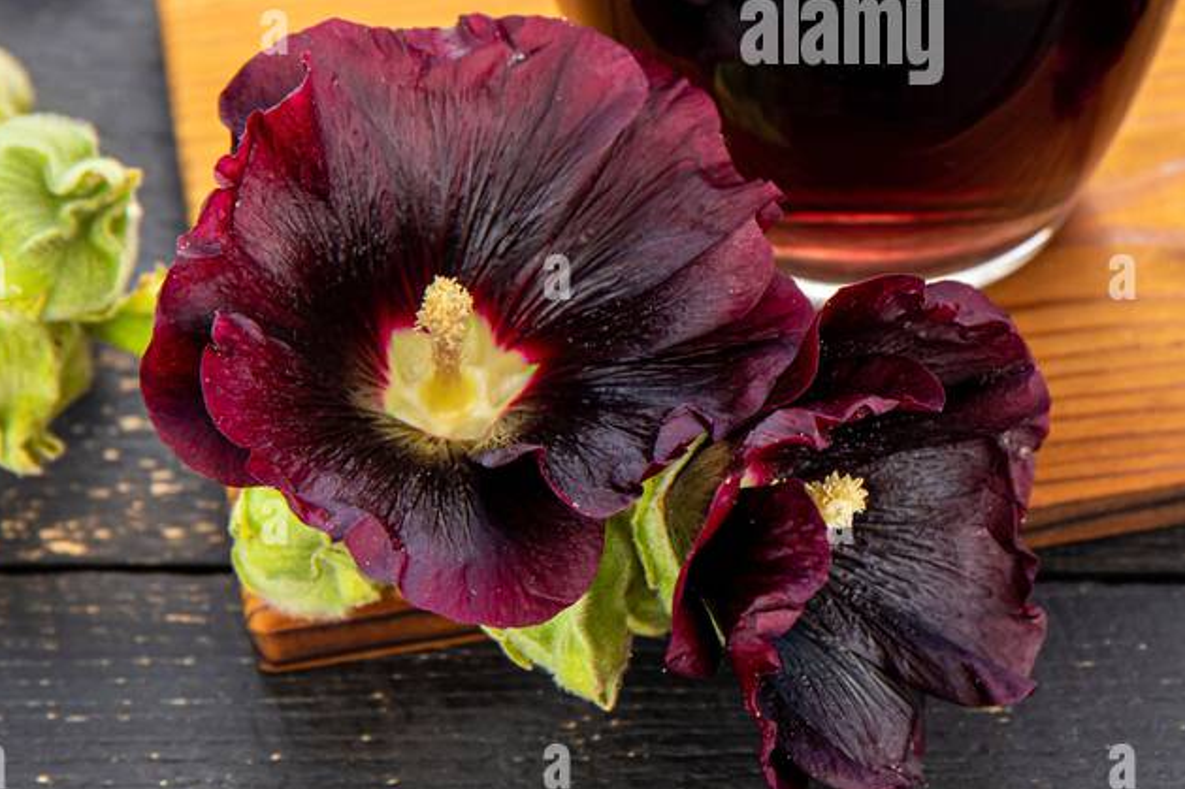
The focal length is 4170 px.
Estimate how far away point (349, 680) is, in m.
0.452
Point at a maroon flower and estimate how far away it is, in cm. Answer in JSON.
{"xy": [468, 300], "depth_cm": 42.3}
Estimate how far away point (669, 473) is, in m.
0.421
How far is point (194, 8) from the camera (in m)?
0.524
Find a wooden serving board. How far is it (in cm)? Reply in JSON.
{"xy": [1159, 202], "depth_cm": 50.1}
